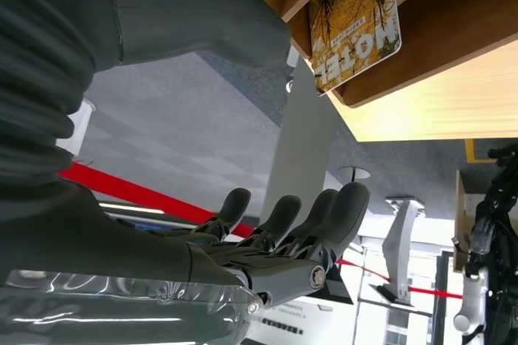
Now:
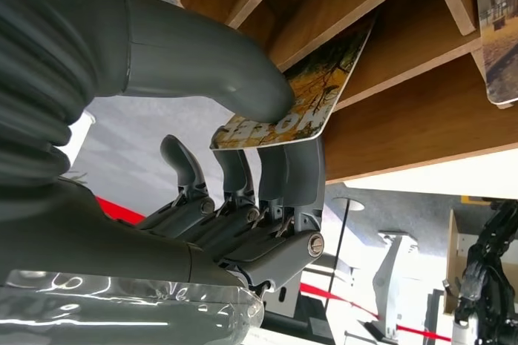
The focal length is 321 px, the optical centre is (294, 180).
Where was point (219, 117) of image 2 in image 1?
[219, 95]
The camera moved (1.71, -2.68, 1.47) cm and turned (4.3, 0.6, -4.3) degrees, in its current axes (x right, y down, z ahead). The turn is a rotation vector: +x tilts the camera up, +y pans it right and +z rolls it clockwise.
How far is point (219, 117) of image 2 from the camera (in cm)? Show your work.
Same point in image 1: (219, 95)
Lens distortion: small
With the camera's turn undone = (219, 95) rotated by (-4.3, -0.6, 4.3) degrees = (222, 115)
Disparity in x = 222 - 219 = 3 px, too small to triangulate
Depth by eye ≈ 203.9 cm
